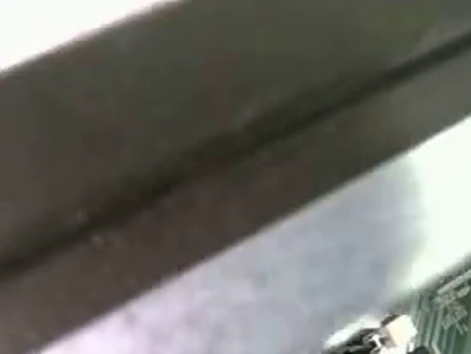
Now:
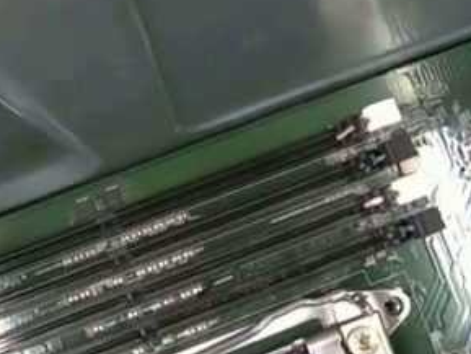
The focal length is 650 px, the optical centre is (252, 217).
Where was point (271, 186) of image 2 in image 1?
hidden
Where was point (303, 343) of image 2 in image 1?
out of view
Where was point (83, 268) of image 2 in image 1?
out of view
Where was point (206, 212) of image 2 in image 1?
out of view
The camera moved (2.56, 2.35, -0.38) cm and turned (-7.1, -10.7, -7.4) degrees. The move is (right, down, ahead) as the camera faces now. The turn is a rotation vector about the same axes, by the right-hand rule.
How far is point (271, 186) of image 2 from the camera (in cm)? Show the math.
Match in image 1: hidden, so can't triangulate
Depth by eye ≈ 18.1 cm
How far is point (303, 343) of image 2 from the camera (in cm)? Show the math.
Match in image 1: out of view, so can't triangulate
Depth by eye ≈ 17.4 cm
